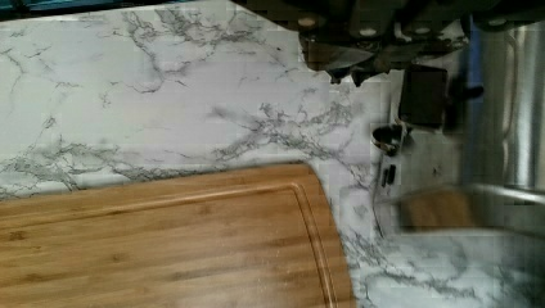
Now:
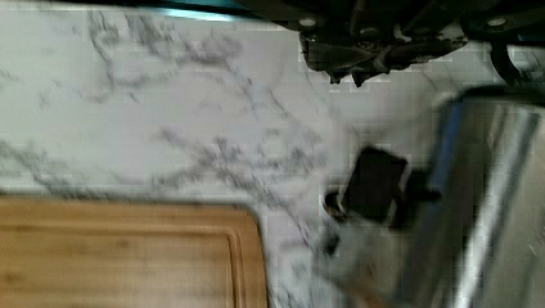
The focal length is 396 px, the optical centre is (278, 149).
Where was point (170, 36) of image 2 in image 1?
[199, 21]
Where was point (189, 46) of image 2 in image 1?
[217, 27]
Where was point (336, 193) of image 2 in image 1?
[383, 129]
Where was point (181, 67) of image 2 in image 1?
[215, 47]
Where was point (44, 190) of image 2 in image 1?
[124, 179]
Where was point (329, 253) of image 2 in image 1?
[389, 181]
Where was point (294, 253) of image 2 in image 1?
[353, 196]
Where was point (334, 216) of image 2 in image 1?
[386, 150]
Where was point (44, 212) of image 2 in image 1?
[131, 195]
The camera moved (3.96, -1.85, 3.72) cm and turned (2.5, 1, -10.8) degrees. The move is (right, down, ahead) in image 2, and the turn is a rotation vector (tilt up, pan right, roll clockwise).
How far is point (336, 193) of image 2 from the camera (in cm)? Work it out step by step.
Match in image 1: (383, 129)
Lens distortion: small
Without the rotation = (383, 129) rotated by (-2.5, -1, 10.8) degrees = (376, 166)
Shift in x = 376 - 336 = 40 px
Pixels from centre = 376 - 278 = 98 px
Depth = (focal length * move right - pixels from centre * move ahead) / shift = (396 * 3.96 - 98 * 3.72) / 40 = (1568.16 - 364.56) / 40 = 1203.6 / 40 = 30.1 cm
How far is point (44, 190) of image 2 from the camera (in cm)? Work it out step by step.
Match in image 1: (124, 179)
Lens distortion: small
Without the rotation = (124, 179) rotated by (-2.5, -1, 10.8) degrees = (111, 166)
Shift in x = 111 - 44 = 67 px
Pixels from centre = 111 - 278 = -167 px
Depth = (focal length * move right - pixels from centre * move ahead) / shift = (396 * 3.96 - (-167) * 3.72) / 67 = (1568.16 - (-621.24)) / 67 = 2189.4 / 67 = 32.7 cm
